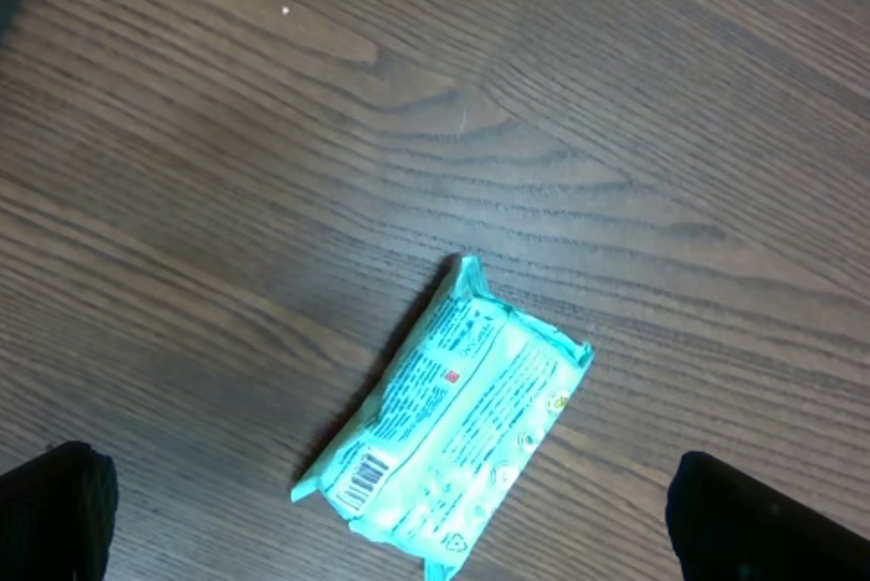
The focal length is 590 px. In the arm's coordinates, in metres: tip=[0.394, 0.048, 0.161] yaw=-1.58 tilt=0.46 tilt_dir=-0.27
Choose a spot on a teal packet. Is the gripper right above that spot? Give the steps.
Teal packet: pixel (414, 473)
Spot straight below the gripper: (337, 343)
Error right in the picture ≈ 0.032 m
Error up in the picture ≈ -0.053 m
Picture right, in the arm's axes = (cos(yaw), sin(yaw)) = (cos(-1.58), sin(-1.58)) = (-0.009, -1.000)
Picture up, in the arm's axes = (-sin(yaw), cos(yaw)) = (1.000, -0.009)
Move = error right · picture right + error up · picture up = 0.032 · (-0.009, -1.000) + (-0.053) · (1.000, -0.009) = (-0.053, -0.032) m
New position = tip + move = (0.394, 0.048) + (-0.053, -0.032) = (0.341, 0.016) m
Distance to move = √((-0.053)² + (-0.032)²) = 0.062 m
Lined up (within 0.02 m)? 0.062 ≥ 0.02, so no
